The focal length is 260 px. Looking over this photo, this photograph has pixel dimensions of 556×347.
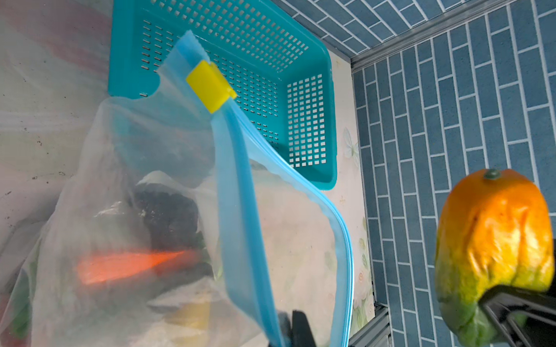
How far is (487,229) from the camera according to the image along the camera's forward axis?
4.60 inches

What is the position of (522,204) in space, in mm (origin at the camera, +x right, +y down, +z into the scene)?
(113, 13, 114)

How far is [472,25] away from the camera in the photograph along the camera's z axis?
2.052ft

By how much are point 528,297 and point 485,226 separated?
4.0 cm

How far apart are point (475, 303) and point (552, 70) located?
2.236 ft

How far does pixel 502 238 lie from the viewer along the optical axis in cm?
11.6

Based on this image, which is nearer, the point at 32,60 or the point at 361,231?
the point at 32,60

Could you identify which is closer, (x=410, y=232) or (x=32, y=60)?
(x=32, y=60)

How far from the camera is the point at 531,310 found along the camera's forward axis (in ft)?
0.395

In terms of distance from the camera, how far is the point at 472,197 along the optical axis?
4.82 inches

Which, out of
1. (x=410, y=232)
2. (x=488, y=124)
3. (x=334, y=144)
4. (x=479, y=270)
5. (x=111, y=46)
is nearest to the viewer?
(x=479, y=270)

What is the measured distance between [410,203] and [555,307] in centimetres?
66.5

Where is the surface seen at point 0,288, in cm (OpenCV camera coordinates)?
(-25.5, 9.8, 24.8)

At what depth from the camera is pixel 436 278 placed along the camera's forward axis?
0.469 ft

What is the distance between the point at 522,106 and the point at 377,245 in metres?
0.490

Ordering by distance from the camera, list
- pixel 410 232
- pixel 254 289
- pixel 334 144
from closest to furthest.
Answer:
1. pixel 254 289
2. pixel 334 144
3. pixel 410 232

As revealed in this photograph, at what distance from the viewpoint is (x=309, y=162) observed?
47.7cm

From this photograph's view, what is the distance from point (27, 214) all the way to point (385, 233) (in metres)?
0.788

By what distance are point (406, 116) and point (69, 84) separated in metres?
0.756

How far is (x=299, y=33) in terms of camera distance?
420 millimetres

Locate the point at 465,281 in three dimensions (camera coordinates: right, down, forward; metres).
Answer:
(0.095, 0.051, 0.125)

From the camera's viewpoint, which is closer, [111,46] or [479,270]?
[479,270]

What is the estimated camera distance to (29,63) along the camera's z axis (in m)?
0.282
